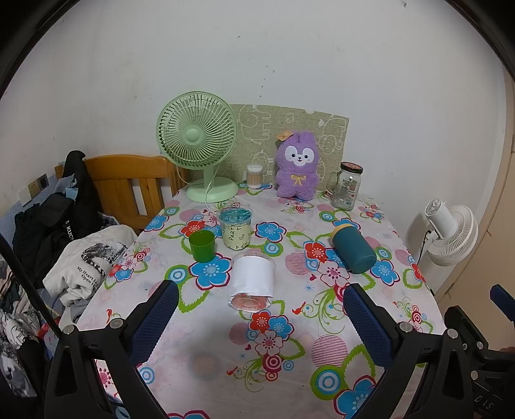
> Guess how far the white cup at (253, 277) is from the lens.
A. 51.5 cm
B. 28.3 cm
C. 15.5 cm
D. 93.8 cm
B. 28.3 cm
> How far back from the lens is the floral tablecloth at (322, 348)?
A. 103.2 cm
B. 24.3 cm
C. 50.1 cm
B. 24.3 cm
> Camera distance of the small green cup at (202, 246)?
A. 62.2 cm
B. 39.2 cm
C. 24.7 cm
B. 39.2 cm
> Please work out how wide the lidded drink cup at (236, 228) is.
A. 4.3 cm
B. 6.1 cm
B. 6.1 cm
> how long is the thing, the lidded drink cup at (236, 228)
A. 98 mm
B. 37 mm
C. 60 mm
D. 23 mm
A. 98 mm
